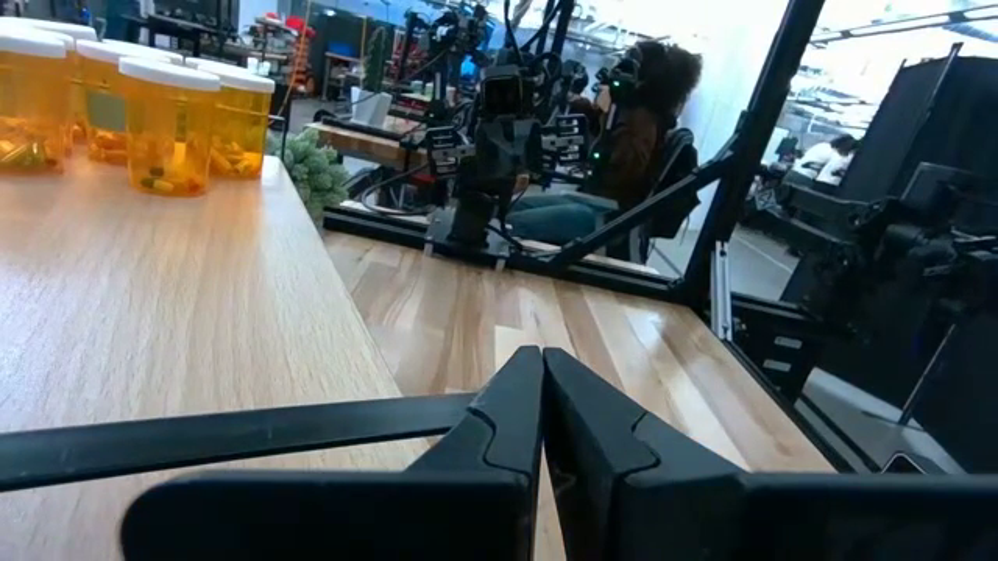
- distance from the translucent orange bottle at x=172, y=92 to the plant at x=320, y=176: 30.8 centimeters
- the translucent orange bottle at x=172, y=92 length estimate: 7.2 centimeters
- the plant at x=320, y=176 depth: 59.2 centimeters
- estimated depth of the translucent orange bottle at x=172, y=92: 28.6 centimeters
